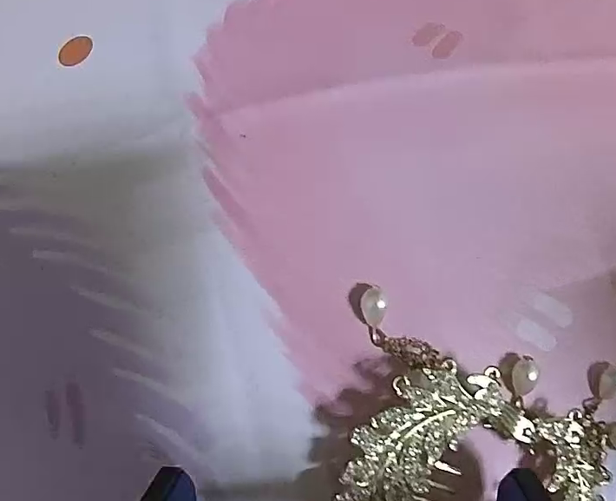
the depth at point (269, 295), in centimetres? around 13.6 cm
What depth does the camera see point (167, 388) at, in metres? around 0.130 m
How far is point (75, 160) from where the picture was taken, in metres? around 0.149 m
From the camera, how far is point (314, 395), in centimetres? around 12.9 cm
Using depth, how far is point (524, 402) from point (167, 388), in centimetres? around 9.3 cm
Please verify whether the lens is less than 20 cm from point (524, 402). yes
